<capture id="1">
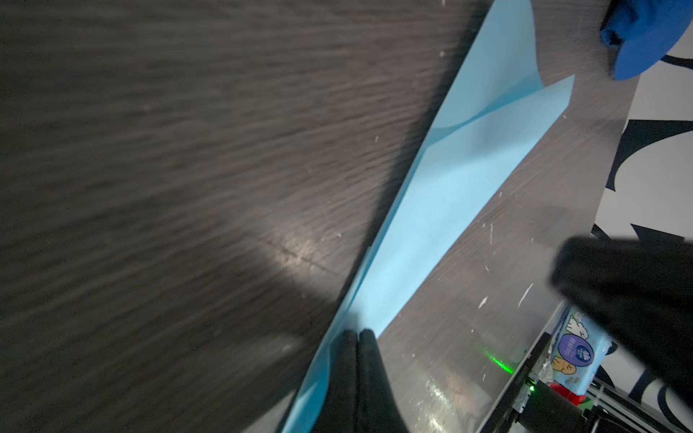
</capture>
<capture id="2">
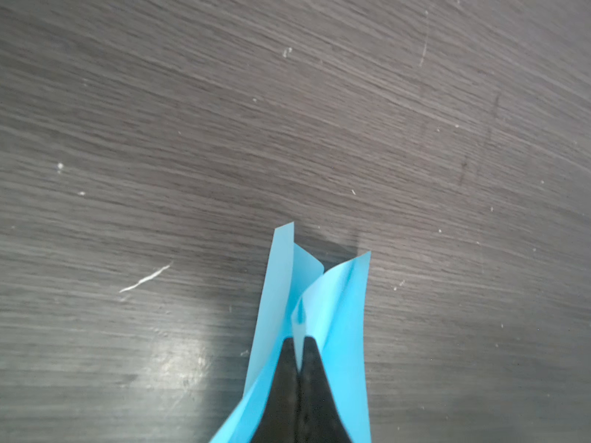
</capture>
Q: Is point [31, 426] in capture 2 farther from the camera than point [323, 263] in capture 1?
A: yes
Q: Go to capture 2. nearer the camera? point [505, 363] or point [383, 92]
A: point [383, 92]
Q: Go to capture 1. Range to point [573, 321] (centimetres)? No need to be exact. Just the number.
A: 44
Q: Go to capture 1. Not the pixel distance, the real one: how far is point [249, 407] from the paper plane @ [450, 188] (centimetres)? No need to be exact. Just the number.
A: 10
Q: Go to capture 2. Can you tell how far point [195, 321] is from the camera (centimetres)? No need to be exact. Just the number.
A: 13
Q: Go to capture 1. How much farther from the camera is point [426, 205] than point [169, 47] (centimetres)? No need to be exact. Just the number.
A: 5
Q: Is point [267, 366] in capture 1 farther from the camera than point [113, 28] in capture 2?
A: no
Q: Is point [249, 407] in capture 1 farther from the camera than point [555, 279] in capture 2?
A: no
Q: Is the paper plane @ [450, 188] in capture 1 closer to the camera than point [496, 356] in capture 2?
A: yes
